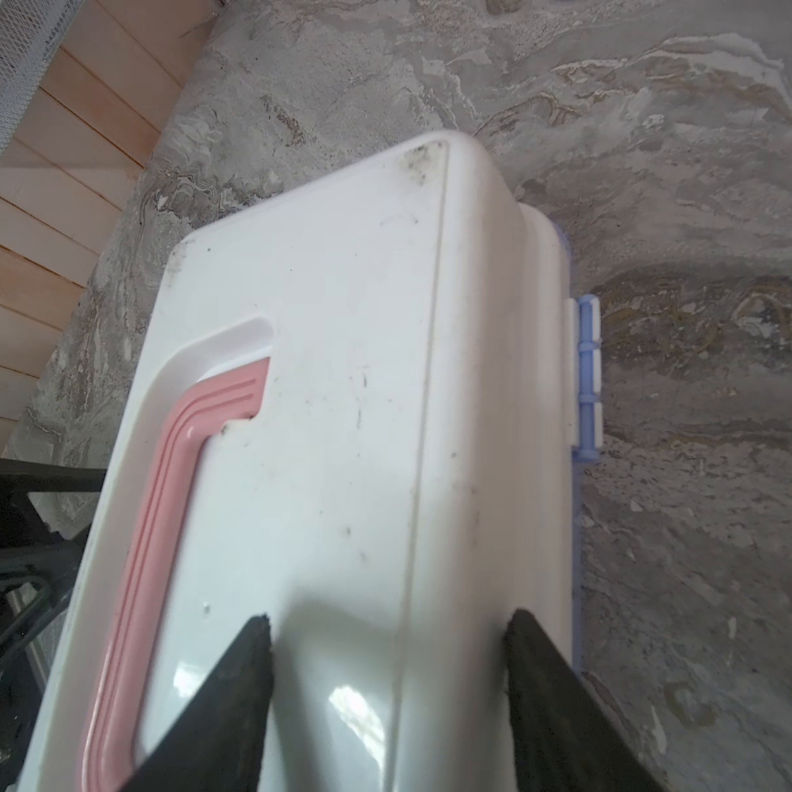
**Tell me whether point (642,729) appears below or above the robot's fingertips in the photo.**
Below.

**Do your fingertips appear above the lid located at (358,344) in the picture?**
No.

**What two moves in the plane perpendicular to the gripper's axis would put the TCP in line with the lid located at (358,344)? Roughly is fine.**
Left: 3 mm, up: 48 mm.

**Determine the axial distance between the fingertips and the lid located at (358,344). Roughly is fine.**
About 39 mm.

